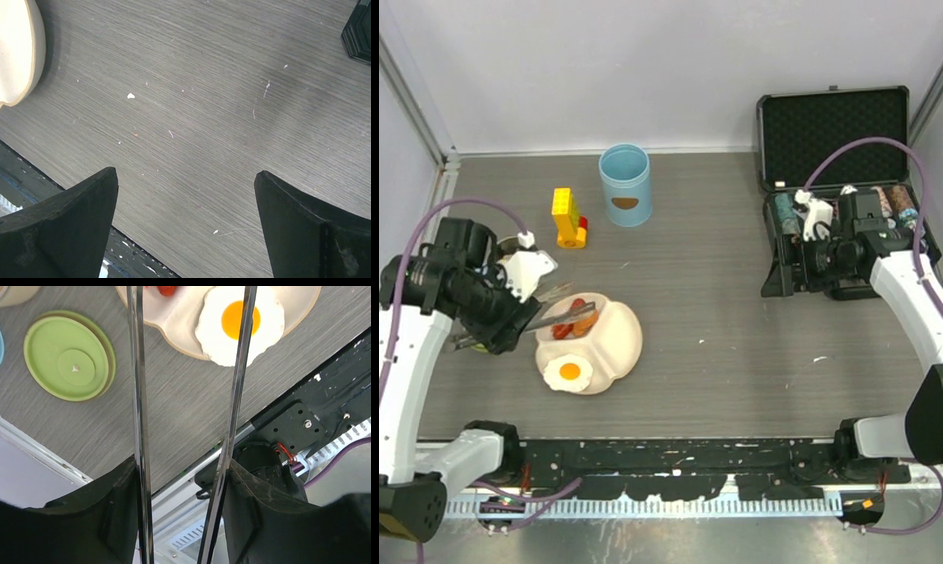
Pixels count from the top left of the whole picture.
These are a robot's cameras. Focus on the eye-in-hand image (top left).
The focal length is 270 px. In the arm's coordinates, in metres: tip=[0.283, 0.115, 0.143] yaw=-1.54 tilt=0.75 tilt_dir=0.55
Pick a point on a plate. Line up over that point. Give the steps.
Plate: at (9, 46)
Going straight down, the gripper lands at: (244, 131)
Offset right in the image ≈ -0.300 m
Offset up in the image ≈ 0.092 m
Image right, in the arm's axes = (cos(yaw), sin(yaw)) = (cos(-1.54), sin(-1.54)) = (0.031, -1.000)
Image up, in the arm's axes = (-sin(yaw), cos(yaw)) = (1.000, 0.031)
Move = offset right × image right + offset up × image up = -0.300 × (0.031, -1.000) + 0.092 × (1.000, 0.031) = (0.083, 0.303) m
Goal = tip + move = (0.283, 0.115) + (0.083, 0.303) = (0.366, 0.418) m
Length of the move = √(0.083² + 0.303²) = 0.314 m
Lined up already (within 0.02 m)? 0.314 ≥ 0.02, so no
